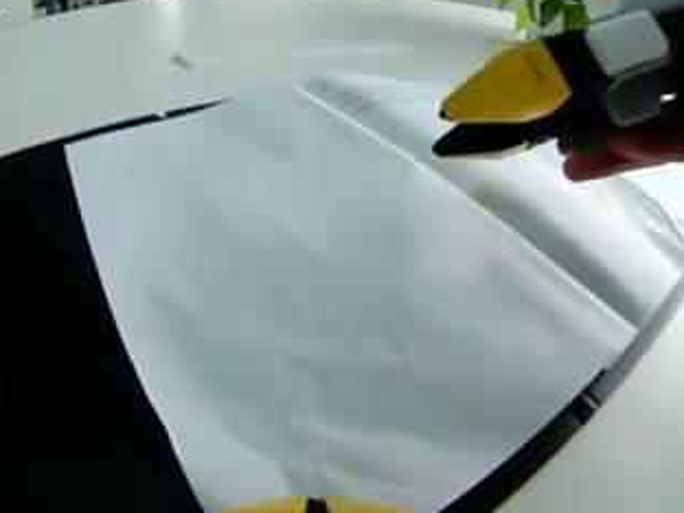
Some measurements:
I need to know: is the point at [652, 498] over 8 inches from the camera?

No

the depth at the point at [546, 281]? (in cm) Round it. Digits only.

20

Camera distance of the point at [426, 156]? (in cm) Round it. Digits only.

28

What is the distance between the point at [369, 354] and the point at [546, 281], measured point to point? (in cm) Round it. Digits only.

10

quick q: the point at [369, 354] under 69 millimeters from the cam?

No

